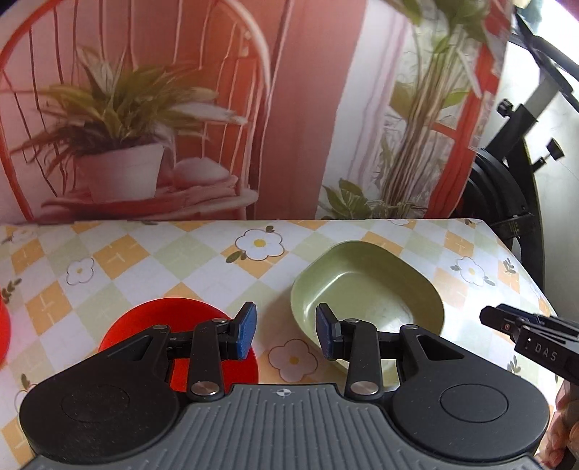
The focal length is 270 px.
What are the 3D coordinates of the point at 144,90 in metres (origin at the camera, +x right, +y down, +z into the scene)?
(-0.175, -0.191, 0.265)

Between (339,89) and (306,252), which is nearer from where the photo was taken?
(306,252)

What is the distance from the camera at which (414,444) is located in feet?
0.13

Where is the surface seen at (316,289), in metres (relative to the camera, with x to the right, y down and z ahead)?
(0.032, 0.046, 0.268)

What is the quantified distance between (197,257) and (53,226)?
25.3 cm

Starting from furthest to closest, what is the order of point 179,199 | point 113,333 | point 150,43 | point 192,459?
1. point 179,199
2. point 150,43
3. point 113,333
4. point 192,459

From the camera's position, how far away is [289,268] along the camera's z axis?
0.985ft

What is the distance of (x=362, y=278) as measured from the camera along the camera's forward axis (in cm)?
29.2

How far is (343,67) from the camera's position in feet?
1.05

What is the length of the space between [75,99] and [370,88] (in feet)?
1.39

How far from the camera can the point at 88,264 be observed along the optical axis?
25.6cm

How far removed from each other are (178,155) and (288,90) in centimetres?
18.3

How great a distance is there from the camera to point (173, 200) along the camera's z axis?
399 mm

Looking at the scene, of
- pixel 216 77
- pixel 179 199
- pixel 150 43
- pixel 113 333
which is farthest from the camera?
pixel 179 199

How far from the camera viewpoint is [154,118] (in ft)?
0.99

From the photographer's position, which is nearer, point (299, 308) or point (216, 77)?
point (299, 308)

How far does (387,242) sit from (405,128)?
0.23 m

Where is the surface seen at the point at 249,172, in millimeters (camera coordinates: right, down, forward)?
(-55, -114, 424)

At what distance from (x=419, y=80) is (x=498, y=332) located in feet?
1.35

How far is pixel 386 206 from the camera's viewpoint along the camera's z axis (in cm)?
54.6

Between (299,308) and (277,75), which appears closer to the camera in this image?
(299,308)

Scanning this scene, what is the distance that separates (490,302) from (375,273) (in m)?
0.19

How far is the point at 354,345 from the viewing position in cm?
8.3
